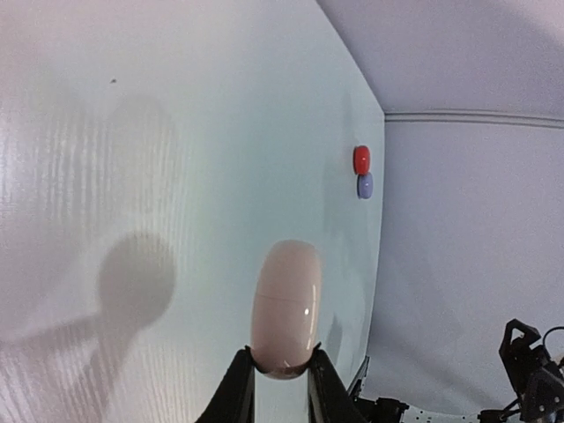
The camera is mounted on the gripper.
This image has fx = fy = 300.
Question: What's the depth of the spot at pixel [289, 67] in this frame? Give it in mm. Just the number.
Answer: 264

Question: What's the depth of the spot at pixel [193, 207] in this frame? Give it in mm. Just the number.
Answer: 170

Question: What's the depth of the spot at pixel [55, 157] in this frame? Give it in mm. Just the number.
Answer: 96

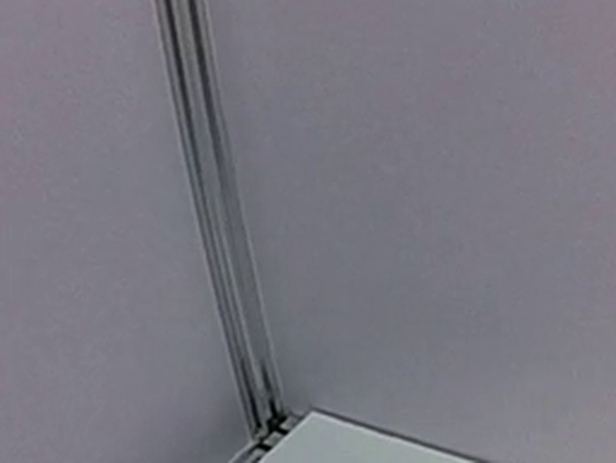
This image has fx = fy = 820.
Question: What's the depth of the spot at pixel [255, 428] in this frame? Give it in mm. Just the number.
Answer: 879

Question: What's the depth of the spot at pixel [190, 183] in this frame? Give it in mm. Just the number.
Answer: 766

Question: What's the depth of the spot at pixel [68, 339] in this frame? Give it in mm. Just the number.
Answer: 674

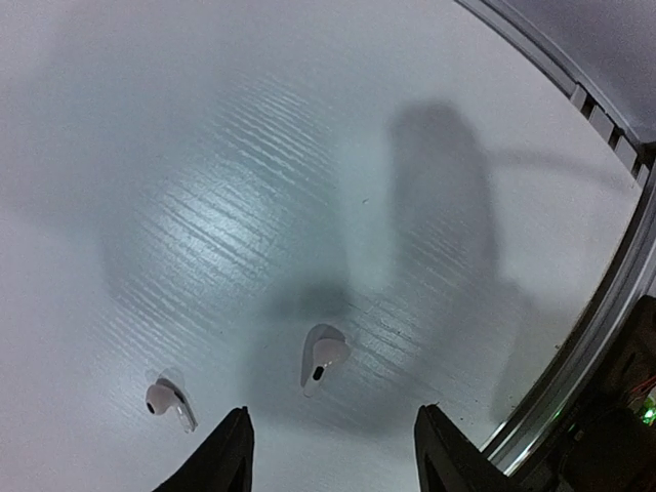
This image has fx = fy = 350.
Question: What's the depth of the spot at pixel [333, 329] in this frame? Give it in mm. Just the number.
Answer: 154

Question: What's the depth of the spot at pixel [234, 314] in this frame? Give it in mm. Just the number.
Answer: 151

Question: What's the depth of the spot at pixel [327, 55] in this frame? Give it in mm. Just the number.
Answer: 138

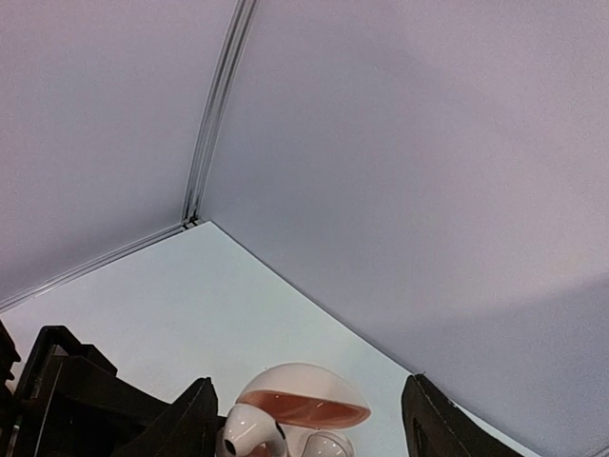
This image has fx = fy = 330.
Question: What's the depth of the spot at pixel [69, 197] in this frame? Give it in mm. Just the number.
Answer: 477

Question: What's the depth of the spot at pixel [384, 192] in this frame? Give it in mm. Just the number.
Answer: 536

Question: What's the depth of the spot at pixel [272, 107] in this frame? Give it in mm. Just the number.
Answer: 597

